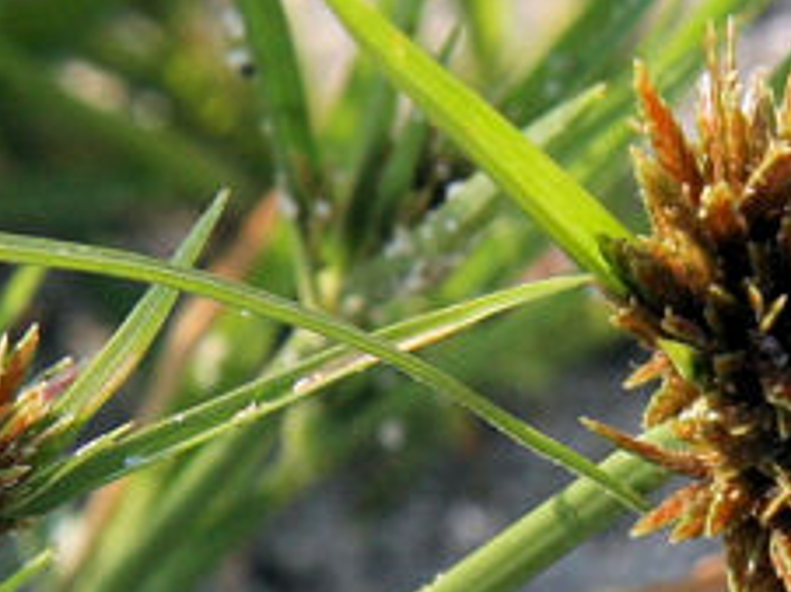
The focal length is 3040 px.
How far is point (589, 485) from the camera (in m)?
0.113
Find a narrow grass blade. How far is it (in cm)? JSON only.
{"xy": [257, 397], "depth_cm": 11.5}
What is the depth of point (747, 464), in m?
0.112
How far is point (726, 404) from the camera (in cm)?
11.3
